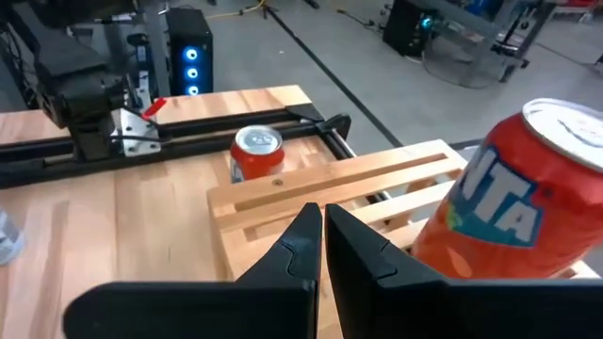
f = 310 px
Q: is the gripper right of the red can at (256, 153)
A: yes
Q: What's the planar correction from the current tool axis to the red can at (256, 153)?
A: 6.0 cm left and 5.4 cm down
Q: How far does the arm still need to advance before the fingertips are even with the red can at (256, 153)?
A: 23.8 cm
